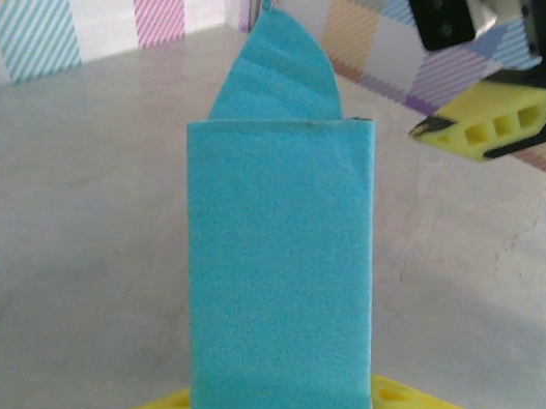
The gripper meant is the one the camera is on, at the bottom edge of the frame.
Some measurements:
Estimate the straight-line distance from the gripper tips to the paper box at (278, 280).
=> roughly 4.1 cm
